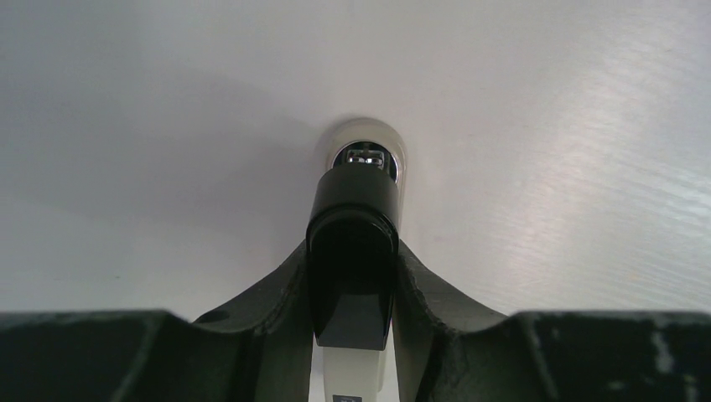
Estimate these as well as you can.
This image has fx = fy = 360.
how far away is the point at (390, 37) from the camera in this shot
Reply in plain English. Answer: 5.6 in from the camera.
Along the viewing direction, how far away is the point at (598, 203)? Reply in plain English. Answer: 6.4 in, roughly.
How much distance separates the camera from the point at (141, 267)? Reply in plain English. Answer: Close to 7.5 in.
What's the depth of the point at (149, 48) in this frame? Reply in plain English. Answer: Maybe 5.8 in.
depth from camera for the point at (683, 156)
Reply in plain English. Answer: Approximately 6.0 in.
i need the depth for the point at (406, 21)
Reply in plain English. Answer: Depth: 5.5 in.
